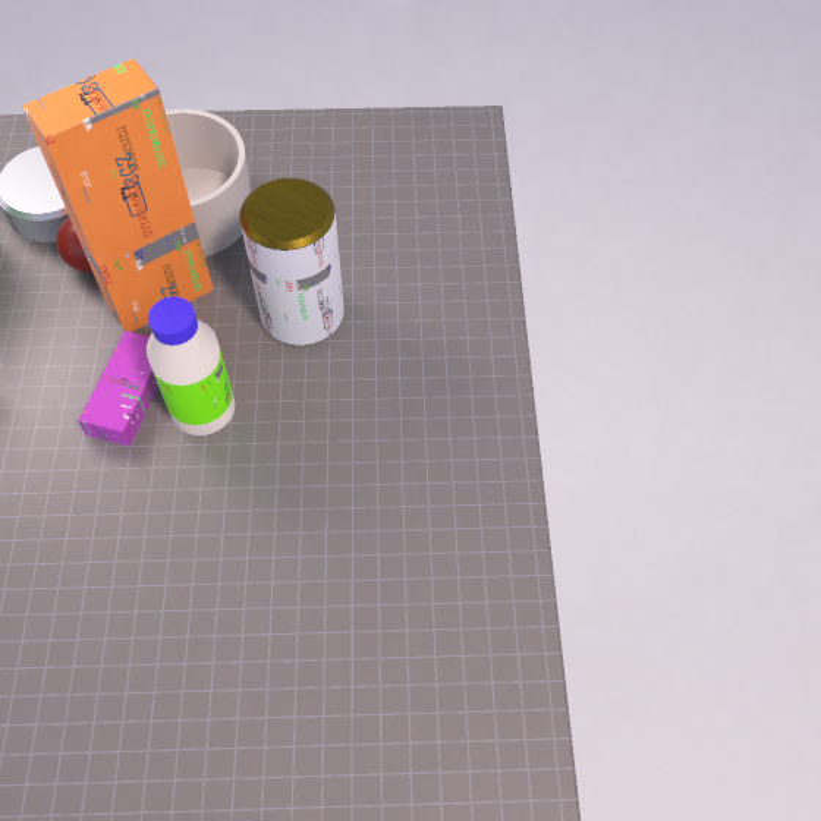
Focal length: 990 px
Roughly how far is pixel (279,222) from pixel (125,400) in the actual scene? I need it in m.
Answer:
0.175 metres
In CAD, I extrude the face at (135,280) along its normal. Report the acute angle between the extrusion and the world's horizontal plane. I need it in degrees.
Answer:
0°
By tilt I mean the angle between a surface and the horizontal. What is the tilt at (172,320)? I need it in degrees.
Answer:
0°
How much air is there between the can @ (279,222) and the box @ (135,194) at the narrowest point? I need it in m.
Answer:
0.044 metres
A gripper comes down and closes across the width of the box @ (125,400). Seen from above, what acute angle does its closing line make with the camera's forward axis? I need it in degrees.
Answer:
75°
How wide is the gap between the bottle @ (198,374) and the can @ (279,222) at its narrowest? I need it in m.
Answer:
0.054 metres
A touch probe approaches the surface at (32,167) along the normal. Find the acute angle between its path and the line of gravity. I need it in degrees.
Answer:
0°
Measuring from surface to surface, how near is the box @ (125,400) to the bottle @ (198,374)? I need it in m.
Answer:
0.015 metres
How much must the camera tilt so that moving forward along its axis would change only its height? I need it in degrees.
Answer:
31°
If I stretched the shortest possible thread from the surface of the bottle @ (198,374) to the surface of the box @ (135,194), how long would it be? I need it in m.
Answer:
0.069 metres
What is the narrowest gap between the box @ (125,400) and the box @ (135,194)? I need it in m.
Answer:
0.012 metres
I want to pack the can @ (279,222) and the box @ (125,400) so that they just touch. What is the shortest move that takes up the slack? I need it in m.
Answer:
0.073 metres
